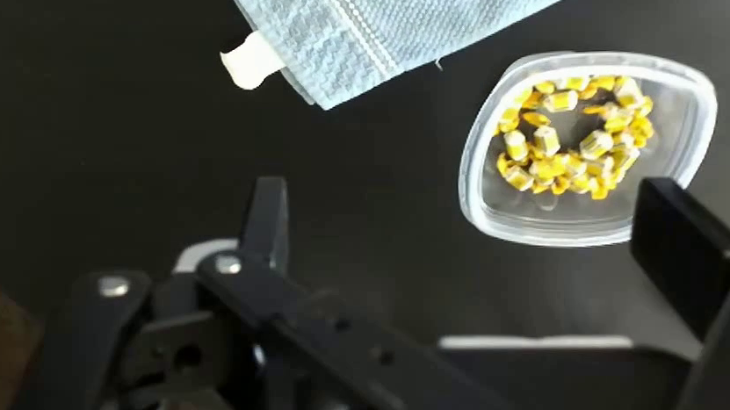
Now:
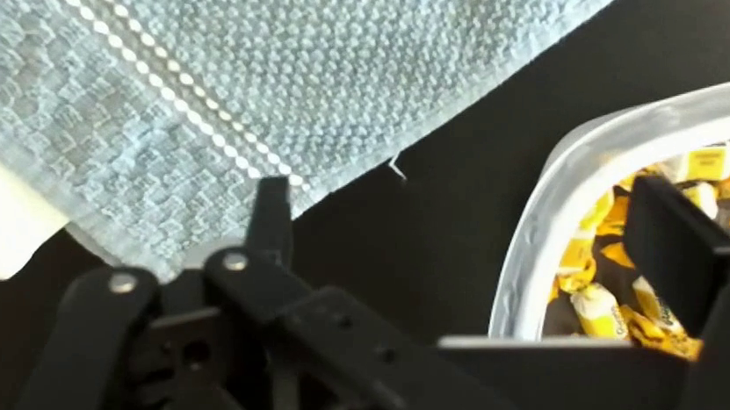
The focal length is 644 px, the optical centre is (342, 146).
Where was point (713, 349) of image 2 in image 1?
on the gripper
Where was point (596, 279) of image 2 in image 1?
[517, 128]
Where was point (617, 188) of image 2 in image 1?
[534, 87]
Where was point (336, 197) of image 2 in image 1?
[407, 72]
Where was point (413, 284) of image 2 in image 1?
[432, 119]
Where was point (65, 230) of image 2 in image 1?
[280, 71]
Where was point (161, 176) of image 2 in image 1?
[332, 53]
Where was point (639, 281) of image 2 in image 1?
[537, 131]
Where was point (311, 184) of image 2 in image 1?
[398, 65]
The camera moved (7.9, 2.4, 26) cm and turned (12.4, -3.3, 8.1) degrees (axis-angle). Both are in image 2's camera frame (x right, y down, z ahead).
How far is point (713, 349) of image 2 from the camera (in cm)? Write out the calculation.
Match in image 1: it moves with the camera, so can't triangulate
Estimated depth ≈ 8.7 cm
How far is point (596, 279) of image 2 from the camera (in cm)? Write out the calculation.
Match in image 1: (517, 128)
Lens distortion: small
Without the rotation = (517, 128) rotated by (-12.4, 3.3, -8.1) degrees = (566, 241)
Disparity in y = 241 − 279 = -38 px
Pixels from centre = 241 − 146 = 95 px
Depth = (focal length × move down − pixels from centre × move ahead) / disparity = (644 × 2.4 − 95 × 26) / (-38) = (1545.6 − 2470) / (-38) = -924.4 / (-38) = 24.3 cm
